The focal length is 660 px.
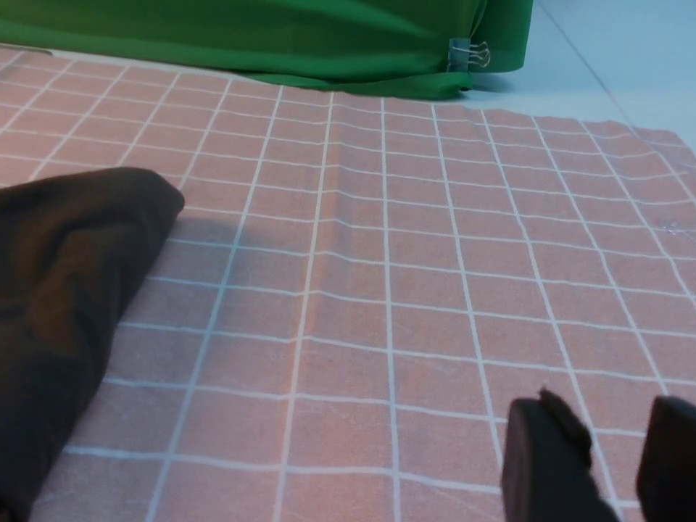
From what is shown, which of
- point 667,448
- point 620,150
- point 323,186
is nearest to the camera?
point 667,448

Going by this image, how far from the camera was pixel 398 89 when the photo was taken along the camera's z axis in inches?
25.07

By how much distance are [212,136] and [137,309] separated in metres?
0.217

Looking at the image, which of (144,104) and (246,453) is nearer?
(246,453)

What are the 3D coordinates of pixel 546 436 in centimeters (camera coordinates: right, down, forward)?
(2.8, 2.5, 9.2)

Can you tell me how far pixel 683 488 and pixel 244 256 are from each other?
32.9 centimetres

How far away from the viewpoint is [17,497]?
231 mm

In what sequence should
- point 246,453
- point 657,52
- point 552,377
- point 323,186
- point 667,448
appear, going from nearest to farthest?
1. point 667,448
2. point 246,453
3. point 552,377
4. point 323,186
5. point 657,52

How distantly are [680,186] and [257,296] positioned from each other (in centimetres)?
37.6

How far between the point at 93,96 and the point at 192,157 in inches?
5.33

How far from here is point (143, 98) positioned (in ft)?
1.867

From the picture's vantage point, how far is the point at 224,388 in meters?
0.311

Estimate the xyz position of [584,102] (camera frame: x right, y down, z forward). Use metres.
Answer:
(0.246, -0.165, 0.686)

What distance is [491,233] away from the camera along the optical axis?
1.485 feet

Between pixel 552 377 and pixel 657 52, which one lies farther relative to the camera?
pixel 657 52

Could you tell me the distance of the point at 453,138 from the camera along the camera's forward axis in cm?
57.3

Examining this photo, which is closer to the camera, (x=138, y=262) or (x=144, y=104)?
(x=138, y=262)

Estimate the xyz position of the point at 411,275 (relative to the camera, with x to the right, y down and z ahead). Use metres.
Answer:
(0.039, 0.009, 0.402)

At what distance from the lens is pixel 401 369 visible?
0.334m

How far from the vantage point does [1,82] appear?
56.5cm

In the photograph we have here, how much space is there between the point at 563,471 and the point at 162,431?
0.235 meters

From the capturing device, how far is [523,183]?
0.518 meters

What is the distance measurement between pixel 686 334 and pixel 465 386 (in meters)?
0.150
